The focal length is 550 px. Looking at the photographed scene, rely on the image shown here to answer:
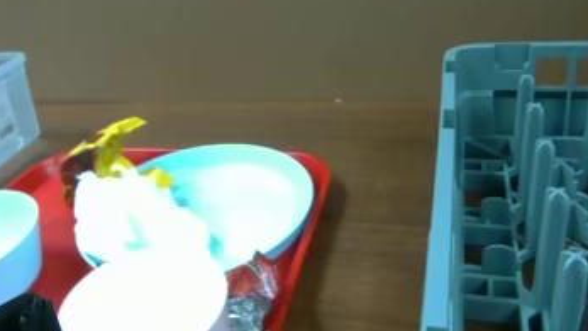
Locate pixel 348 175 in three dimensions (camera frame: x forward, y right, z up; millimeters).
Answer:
(493, 49, -9)

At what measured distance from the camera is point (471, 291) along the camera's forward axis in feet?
1.12

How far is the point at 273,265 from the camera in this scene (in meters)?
0.35

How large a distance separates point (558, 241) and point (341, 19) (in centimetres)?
37.1

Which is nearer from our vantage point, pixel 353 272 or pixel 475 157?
pixel 353 272

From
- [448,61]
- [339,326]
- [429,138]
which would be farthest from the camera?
[429,138]

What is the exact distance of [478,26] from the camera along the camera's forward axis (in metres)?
0.56

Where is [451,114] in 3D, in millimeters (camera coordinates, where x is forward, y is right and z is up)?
(351, 102, 33)

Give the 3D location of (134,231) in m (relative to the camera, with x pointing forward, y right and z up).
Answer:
(0.398, -0.112, -0.046)

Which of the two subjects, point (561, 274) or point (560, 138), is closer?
point (561, 274)

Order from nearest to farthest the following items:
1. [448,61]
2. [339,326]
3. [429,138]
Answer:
[339,326] < [448,61] < [429,138]

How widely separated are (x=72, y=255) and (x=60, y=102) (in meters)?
0.36

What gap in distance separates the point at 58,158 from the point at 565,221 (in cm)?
46.9

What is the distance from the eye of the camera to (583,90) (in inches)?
17.61

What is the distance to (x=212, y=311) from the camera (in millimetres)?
264

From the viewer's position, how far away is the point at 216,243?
41.8cm

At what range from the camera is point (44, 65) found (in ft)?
2.32

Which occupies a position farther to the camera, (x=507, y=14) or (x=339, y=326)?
(x=507, y=14)

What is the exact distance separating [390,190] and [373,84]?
191mm

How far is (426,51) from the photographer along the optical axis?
583mm

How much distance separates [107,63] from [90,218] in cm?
32.4

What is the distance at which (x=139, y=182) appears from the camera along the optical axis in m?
0.42

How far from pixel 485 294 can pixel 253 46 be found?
0.40 m
